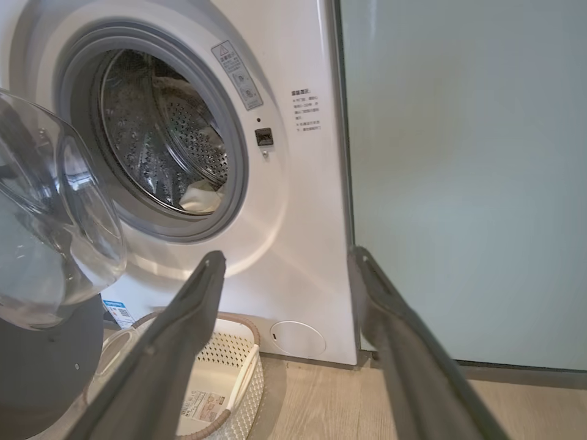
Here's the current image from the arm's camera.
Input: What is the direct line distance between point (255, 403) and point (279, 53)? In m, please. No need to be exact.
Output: 0.54 metres
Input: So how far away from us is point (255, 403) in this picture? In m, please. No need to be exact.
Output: 0.52 metres
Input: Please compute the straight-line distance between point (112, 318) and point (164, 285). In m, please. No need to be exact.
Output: 0.32 metres
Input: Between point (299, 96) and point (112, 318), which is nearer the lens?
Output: Point (299, 96)
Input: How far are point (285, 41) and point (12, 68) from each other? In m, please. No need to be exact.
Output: 0.41 metres
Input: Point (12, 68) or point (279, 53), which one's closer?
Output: Point (279, 53)
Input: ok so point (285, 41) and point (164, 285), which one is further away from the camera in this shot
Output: Point (164, 285)
